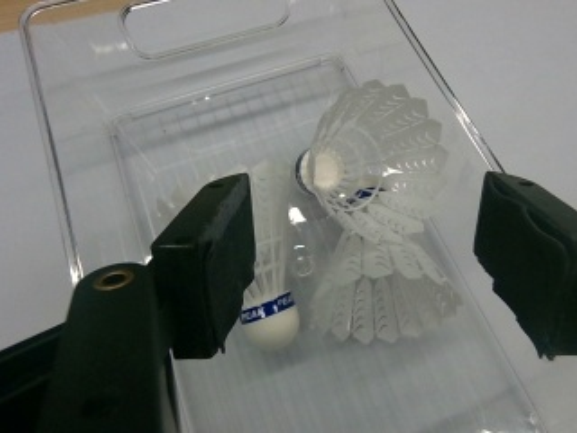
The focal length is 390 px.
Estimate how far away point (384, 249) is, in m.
0.170
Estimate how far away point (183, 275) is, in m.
0.075
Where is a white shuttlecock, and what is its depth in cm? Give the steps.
Location: (368, 166)
Edges: (341, 222), (419, 100)
Size in the image = √((419 − 341)² + (222 − 100)²) = 145 px
Actual size ≈ 6.2 cm
Distance = focal length × actual size / size in the image = 390 × 6.2 / 145 = 16.7 cm
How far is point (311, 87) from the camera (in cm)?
25.5
